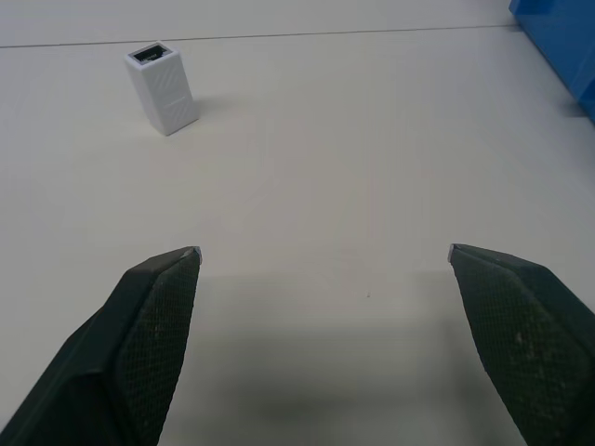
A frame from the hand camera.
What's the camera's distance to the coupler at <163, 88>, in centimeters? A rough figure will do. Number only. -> 17
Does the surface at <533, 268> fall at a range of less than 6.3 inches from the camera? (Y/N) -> Y
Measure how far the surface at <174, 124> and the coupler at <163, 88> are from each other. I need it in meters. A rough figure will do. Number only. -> 0.02
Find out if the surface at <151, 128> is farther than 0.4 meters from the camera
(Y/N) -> N
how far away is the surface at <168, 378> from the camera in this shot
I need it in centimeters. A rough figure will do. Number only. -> 7
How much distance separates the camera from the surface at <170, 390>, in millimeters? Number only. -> 75
